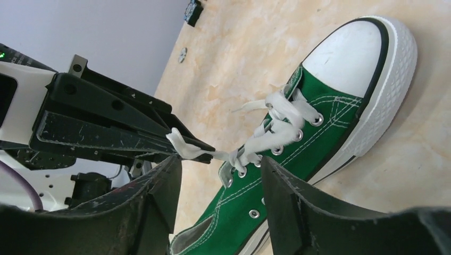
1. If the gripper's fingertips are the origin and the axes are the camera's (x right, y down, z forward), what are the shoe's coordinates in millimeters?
(77, -37, 4)
